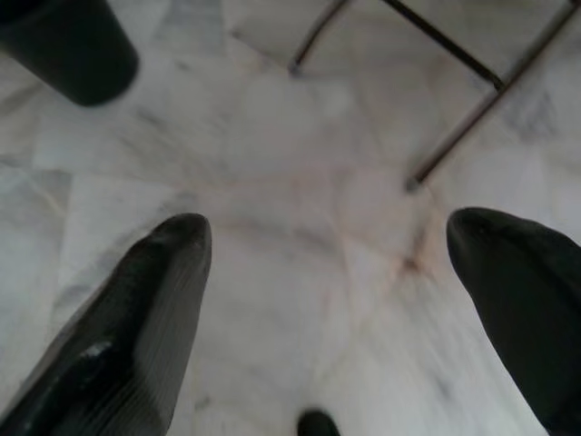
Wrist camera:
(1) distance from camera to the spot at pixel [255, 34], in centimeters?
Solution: 93.2
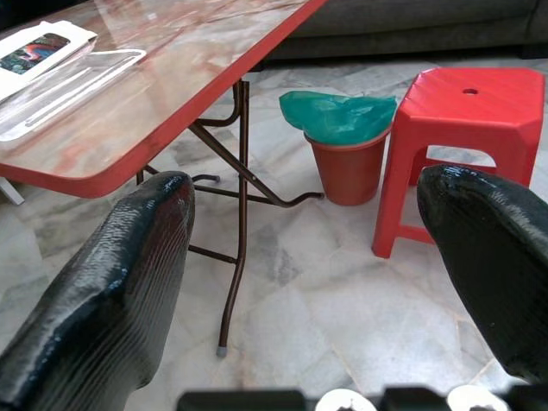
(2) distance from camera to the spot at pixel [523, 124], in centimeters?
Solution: 62.3
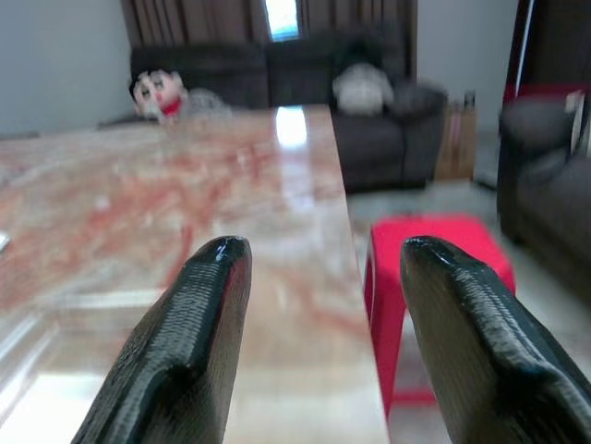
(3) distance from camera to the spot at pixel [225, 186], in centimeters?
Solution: 45.0
